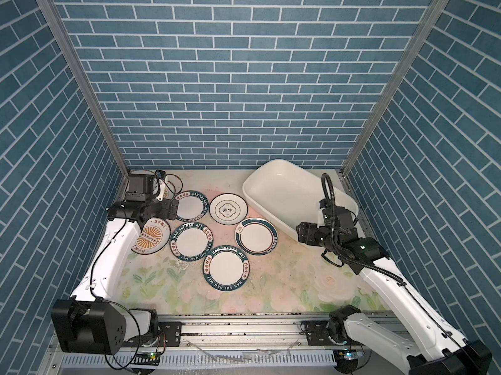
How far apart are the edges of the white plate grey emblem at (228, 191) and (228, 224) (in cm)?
17.1
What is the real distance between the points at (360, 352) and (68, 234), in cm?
103.8
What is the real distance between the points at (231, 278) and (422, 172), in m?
0.762
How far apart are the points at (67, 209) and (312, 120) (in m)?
1.048
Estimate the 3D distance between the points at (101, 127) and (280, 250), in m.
0.949
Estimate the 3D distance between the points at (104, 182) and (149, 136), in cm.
29.9
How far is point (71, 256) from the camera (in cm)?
83.8
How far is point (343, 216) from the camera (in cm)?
57.4
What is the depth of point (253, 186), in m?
1.104
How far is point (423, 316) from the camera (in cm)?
42.6
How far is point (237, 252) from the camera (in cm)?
92.7
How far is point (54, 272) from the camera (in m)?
0.754
